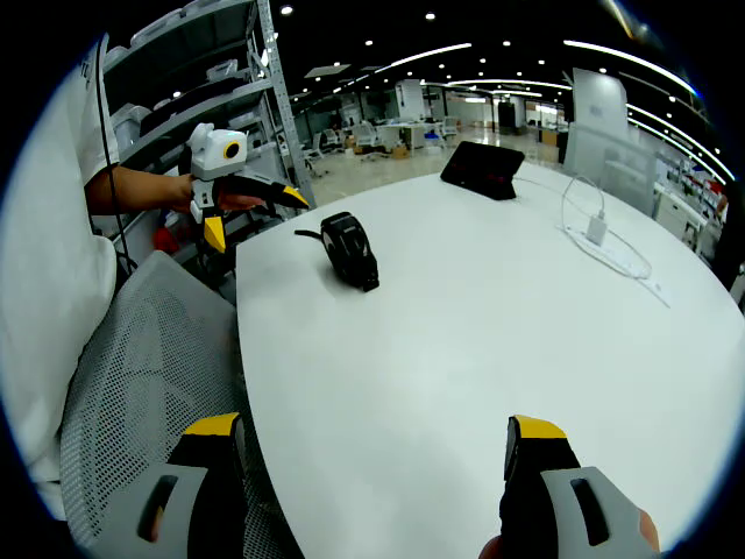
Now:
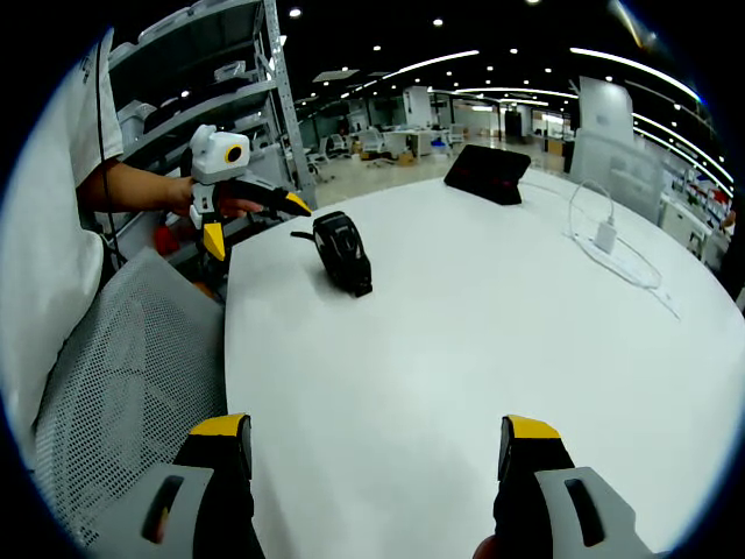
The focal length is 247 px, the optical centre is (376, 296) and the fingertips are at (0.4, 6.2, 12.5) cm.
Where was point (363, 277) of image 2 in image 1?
[370, 273]
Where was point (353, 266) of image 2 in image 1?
[360, 263]
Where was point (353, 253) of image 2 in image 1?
[361, 251]
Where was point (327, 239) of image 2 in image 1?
[336, 239]
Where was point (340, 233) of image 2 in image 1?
[348, 233]
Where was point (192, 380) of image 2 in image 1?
[209, 378]
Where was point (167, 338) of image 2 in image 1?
[182, 338]
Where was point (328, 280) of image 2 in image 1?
[336, 276]
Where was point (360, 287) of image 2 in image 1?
[367, 282]
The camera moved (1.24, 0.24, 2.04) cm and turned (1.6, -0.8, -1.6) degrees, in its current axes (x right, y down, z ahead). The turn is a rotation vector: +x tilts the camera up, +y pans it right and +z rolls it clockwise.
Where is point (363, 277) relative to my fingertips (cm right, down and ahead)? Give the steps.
In image 1: (370, 273)
Lens distortion: small
With the camera's turn undone = (370, 273) rotated by (-1.6, 0.8, 1.6) degrees = (374, 280)
Parallax in x = 374 - 363 = 11 px
Pixels from centre = 374 - 376 = -2 px
Depth = (focal length × move right - pixels from centre × move ahead) / parallax = (247 × 1.24 - (-2) × 2.04) / 11 = (306.28 - (-4.08)) / 11 = 310.36 / 11 = 28.2 cm
Right of the camera = (x - centre x) × depth / focal length = (363 - 376) × 28.2 / 247 = -1.5 cm
Down from the camera = (y - centre y) × depth / focal length = (277 - 296) × 28.2 / 247 = -2.2 cm
Offset = (right, down, depth) - fingertips = (-1.5, -2.2, 28.2) - (0.4, 6.2, 12.5) = (-1.9, -8.4, 15.7) cm
If I closed now, would that point be between the fingertips? no
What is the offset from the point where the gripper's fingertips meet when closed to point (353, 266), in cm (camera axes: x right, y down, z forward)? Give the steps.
In image 1: (360, 263)
Lens distortion: too large to triangulate
Estimated depth ≈ 27.7 cm
Right of the camera = (x - centre x) × depth / focal length = (353 - 376) × 27.7 / 247 = -2.6 cm
Down from the camera = (y - centre y) × depth / focal length = (266 - 296) × 27.7 / 247 = -3.4 cm
Offset = (right, down, depth) - fingertips = (-2.6, -3.4, 27.7) - (0.4, 6.2, 12.5) = (-3.0, -9.6, 15.2) cm
If I closed now, would that point be between the fingertips? no
